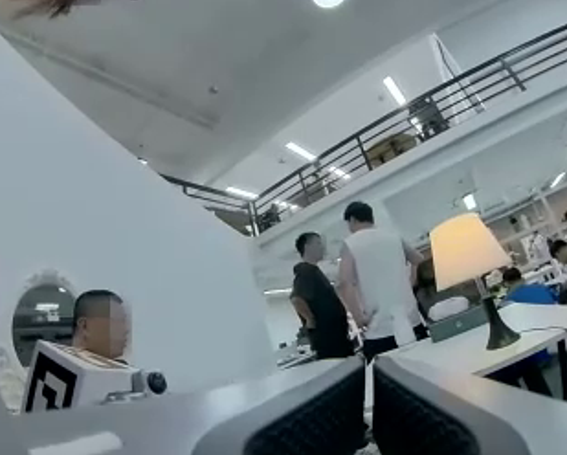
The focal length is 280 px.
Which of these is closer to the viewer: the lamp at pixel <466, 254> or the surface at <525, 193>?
The lamp at pixel <466, 254>.
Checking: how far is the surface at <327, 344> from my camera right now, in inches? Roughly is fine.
About 71 in.
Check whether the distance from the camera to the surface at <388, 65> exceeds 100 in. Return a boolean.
True
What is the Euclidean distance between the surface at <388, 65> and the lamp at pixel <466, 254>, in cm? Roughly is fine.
About 548 cm.
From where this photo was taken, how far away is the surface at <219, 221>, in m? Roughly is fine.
About 2.77 m.
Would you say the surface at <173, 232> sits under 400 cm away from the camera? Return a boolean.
True
